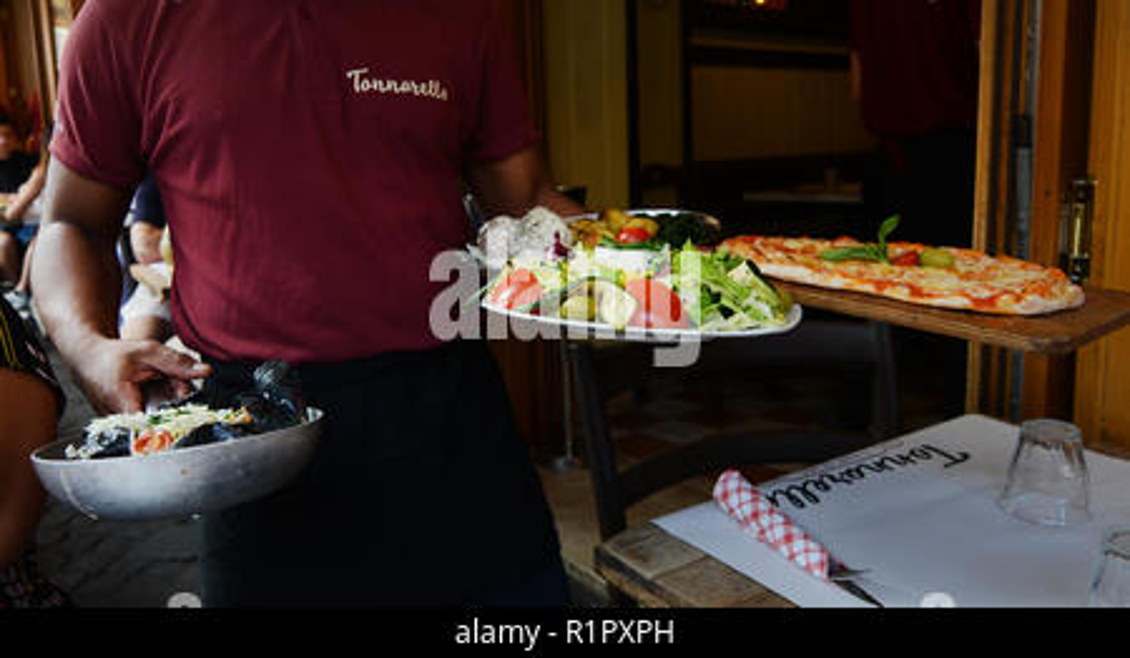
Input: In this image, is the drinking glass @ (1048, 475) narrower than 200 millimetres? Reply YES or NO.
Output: YES.
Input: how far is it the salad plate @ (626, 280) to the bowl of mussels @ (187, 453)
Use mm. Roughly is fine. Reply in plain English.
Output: Around 413 millimetres.
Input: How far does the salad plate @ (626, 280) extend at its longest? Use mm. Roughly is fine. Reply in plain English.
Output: 280 millimetres.
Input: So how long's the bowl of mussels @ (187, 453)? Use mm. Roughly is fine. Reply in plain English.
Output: 207 millimetres, roughly.
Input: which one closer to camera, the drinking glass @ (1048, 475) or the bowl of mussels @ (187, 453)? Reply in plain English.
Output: The bowl of mussels, I think.
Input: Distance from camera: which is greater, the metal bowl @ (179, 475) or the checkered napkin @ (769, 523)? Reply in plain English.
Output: I'd go with the checkered napkin.
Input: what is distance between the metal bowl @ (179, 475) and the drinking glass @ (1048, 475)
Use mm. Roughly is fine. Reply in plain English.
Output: I'd say 714 millimetres.
